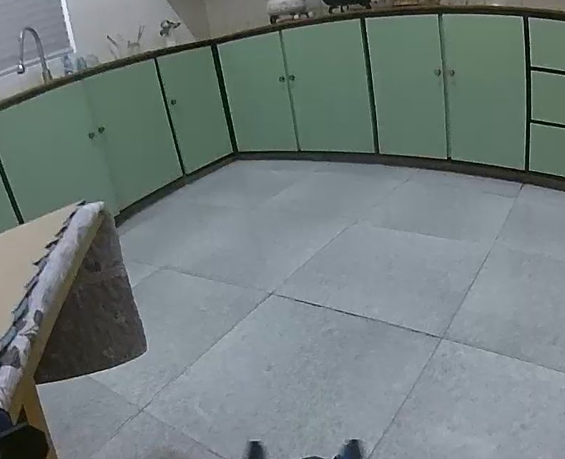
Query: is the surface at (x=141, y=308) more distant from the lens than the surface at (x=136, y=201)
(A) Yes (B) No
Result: B
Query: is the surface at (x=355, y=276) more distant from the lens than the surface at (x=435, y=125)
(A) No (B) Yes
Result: A
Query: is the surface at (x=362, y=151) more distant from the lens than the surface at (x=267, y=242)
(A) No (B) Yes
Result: B
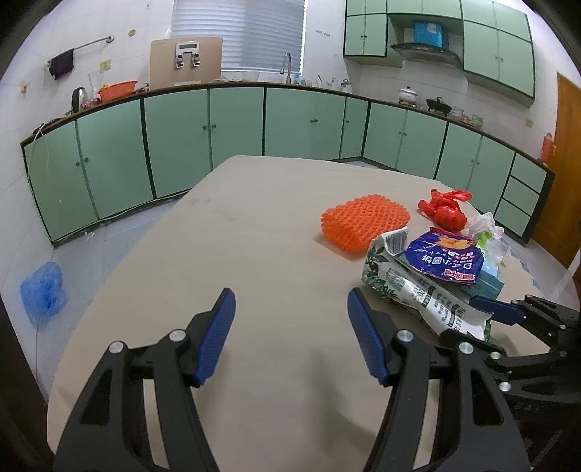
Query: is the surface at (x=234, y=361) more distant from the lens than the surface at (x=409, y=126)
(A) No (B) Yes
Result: A
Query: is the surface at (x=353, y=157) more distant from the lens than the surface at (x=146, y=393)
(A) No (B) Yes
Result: B
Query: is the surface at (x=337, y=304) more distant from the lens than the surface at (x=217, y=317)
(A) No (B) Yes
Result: B
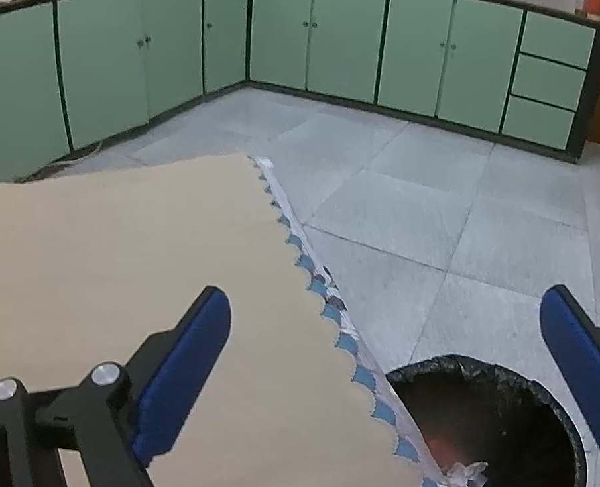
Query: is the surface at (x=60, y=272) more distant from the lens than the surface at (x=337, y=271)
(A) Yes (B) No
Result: B
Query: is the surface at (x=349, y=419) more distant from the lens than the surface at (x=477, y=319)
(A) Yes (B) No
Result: B
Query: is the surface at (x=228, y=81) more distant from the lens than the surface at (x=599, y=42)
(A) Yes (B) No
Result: A
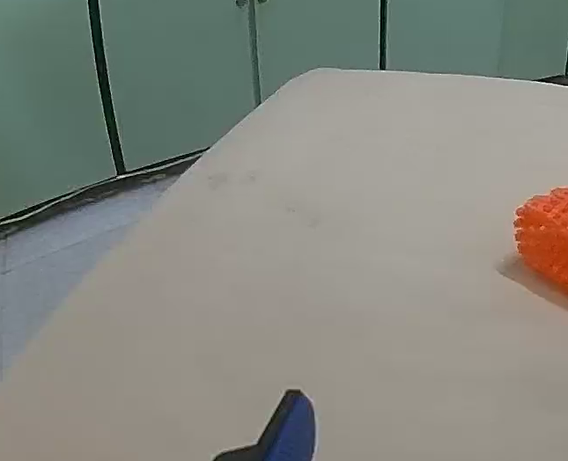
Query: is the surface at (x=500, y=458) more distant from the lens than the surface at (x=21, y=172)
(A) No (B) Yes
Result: A
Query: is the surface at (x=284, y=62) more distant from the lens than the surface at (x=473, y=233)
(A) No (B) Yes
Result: B
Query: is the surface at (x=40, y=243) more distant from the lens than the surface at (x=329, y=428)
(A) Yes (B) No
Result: A
